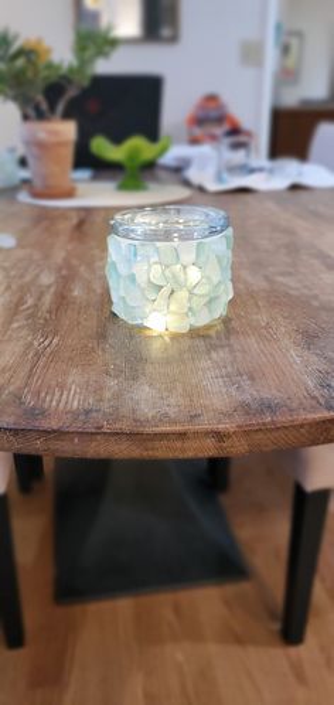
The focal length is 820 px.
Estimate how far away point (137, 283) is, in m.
0.859
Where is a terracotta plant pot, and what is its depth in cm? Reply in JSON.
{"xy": [50, 156], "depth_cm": 138.4}
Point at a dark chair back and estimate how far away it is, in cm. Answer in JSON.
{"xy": [113, 111], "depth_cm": 193.4}
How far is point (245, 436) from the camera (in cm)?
76.6
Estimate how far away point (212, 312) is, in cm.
88.2
